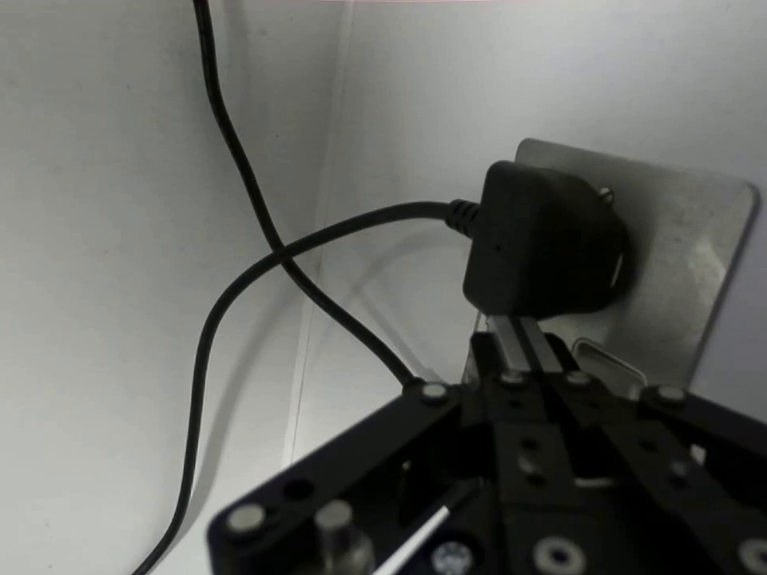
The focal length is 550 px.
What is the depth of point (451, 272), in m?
0.23
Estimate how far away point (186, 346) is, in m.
0.33
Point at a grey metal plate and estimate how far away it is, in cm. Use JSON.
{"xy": [686, 208], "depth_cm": 14.4}
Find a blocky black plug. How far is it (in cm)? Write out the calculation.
Location: (551, 262)
Edges: (473, 233), (632, 261)
Span in the image = √((632 - 473)² + (261 - 233)²) = 161 px
Physical span ≈ 4.9 cm
Distance = focal length × physical span / span in the image = 550 × 4.9 / 161 = 16.7 cm
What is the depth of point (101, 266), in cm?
29.3
